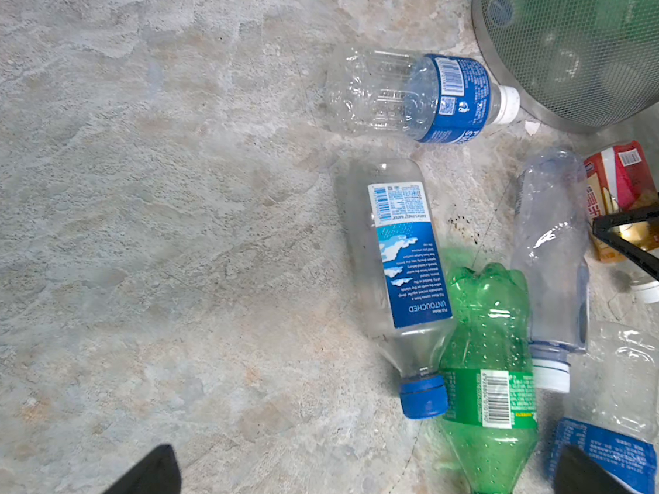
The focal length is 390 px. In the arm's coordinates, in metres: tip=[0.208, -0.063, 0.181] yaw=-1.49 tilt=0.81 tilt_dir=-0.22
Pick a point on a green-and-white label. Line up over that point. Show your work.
Green-and-white label: pixel (489, 394)
Going straight down, the gripper lands at: (280, 401)
Offset right in the picture ≈ 0.122 m
Offset up in the picture ≈ 0.004 m
Picture right, in the arm's axes = (cos(yaw), sin(yaw)) = (cos(-1.49), sin(-1.49)) = (0.081, -0.997)
Picture up, in the arm's axes = (-sin(yaw), cos(yaw)) = (0.997, 0.081)
Move = offset right * picture right + offset up * picture up = 0.122 * (0.081, -0.997) + 0.004 * (0.997, 0.081) = (0.014, -0.121) m
Target = tip + move = (0.208, -0.063) + (0.014, -0.121) = (0.222, -0.184) m
Distance to move = sqrt(0.014^2 + (-0.121)^2) = 0.122 m
Lined up already (within 0.02 m)? 0.122 >= 0.02, so no
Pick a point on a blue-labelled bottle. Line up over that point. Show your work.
Blue-labelled bottle: pixel (431, 97)
Going straight down, the gripper lands at: (280, 401)
Offset right in the picture ≈ 0.093 m
Offset up in the picture ≈ 0.198 m
Picture right, in the arm's axes = (cos(yaw), sin(yaw)) = (cos(-1.49), sin(-1.49)) = (0.081, -0.997)
Picture up, in the arm's axes = (-sin(yaw), cos(yaw)) = (0.997, 0.081)
Move = offset right * picture right + offset up * picture up = 0.093 * (0.081, -0.997) + 0.198 * (0.997, 0.081) = (0.205, -0.077) m
Target = tip + move = (0.208, -0.063) + (0.205, -0.077) = (0.413, -0.140) m
Distance to move = sqrt(0.205^2 + (-0.077)^2) = 0.219 m
Lined up already (within 0.02 m)? 0.219 >= 0.02, so no
